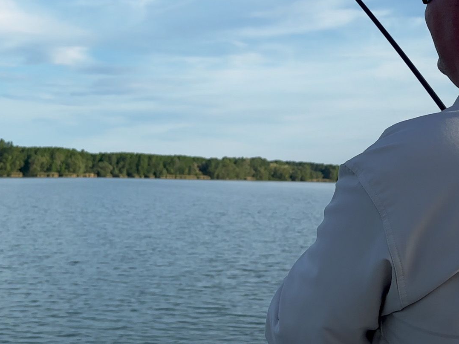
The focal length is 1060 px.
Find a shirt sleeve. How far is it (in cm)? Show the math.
Pixel: (338, 275)
Edge pixels: (310, 342), (369, 197)
Size in pixels = sqrt((369 - 310)^2 + (342 - 197)^2) = 157 px
True size ≈ 18.1 cm
Distance from the camera = focal length * true size / size in pixels = 1060 * 18.1 / 157 = 122.2 cm
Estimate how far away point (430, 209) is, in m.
1.171
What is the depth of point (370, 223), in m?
1.199
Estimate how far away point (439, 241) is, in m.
1.170
